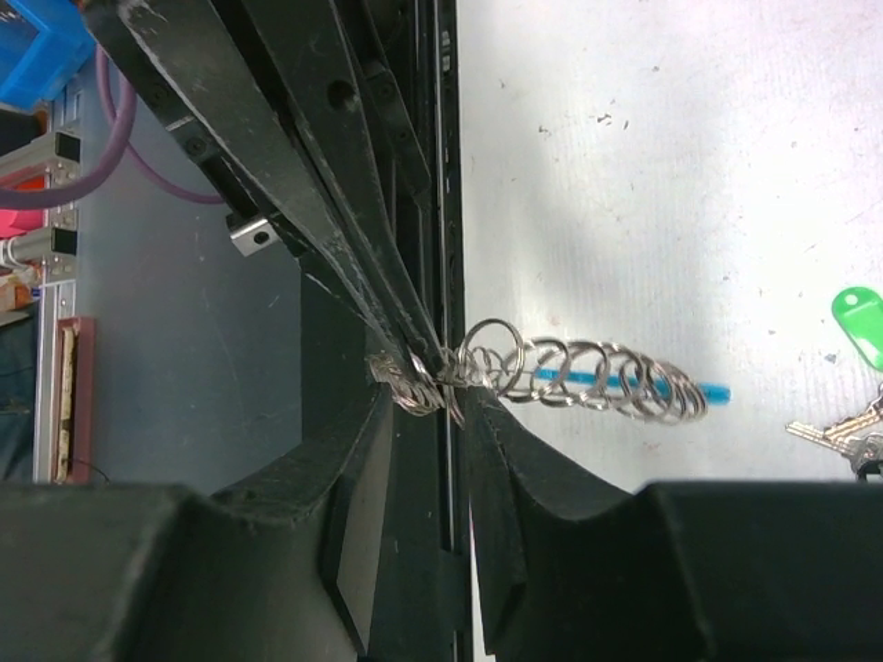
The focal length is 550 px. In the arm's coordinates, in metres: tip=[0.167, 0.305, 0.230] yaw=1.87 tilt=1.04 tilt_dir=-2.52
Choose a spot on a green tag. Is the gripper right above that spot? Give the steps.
Green tag: pixel (857, 309)
Spot straight below the gripper: (601, 388)
Error right in the image ≈ 0.137 m
Error up in the image ≈ 0.043 m
Image right, in the arm's axes = (cos(yaw), sin(yaw)) = (cos(1.87), sin(1.87)) = (-0.295, 0.956)
Image up, in the arm's axes = (-sin(yaw), cos(yaw)) = (-0.956, -0.295)
Move = error right * image right + error up * image up = 0.137 * (-0.295, 0.956) + 0.043 * (-0.956, -0.295) = (-0.082, 0.118) m
New position = tip + move = (0.167, 0.305) + (-0.082, 0.118) = (0.085, 0.423) m
Distance to move = sqrt((-0.082)^2 + 0.118^2) = 0.144 m
Lined up (within 0.02 m)? 0.144 >= 0.02, so no
